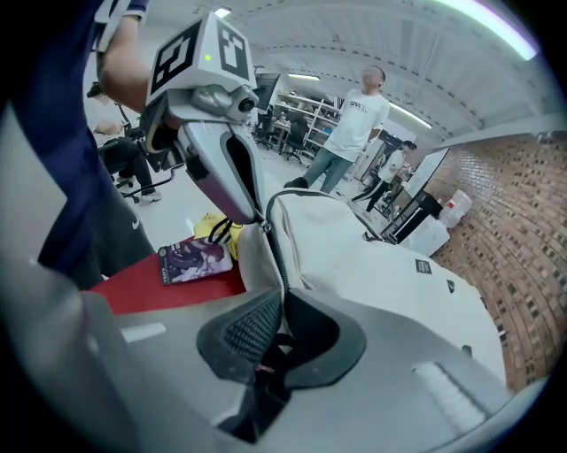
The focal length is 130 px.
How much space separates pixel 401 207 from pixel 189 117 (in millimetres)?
3635

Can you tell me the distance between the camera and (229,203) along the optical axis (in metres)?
0.120

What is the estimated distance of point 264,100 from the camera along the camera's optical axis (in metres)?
1.834

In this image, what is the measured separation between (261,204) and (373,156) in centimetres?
499.7

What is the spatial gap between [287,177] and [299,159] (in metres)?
1.430

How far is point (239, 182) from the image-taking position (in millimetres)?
123

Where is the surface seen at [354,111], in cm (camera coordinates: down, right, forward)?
(-105.2, 64.3, 96.6)

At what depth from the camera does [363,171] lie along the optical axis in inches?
157.55

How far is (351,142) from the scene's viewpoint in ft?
3.630

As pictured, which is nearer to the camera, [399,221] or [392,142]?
[399,221]

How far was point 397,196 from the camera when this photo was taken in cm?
260.0

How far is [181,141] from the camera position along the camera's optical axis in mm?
90

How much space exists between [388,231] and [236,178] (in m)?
2.392

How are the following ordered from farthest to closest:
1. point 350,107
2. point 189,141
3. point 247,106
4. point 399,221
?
point 399,221, point 350,107, point 247,106, point 189,141

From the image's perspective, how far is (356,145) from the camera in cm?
111.6

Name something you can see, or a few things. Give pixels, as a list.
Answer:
- dark cord [275, 350]
- zip [279, 260]
- card [197, 259]

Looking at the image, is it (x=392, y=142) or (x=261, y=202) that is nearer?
(x=261, y=202)

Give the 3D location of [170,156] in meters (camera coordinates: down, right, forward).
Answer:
(-0.077, -0.135, 0.116)
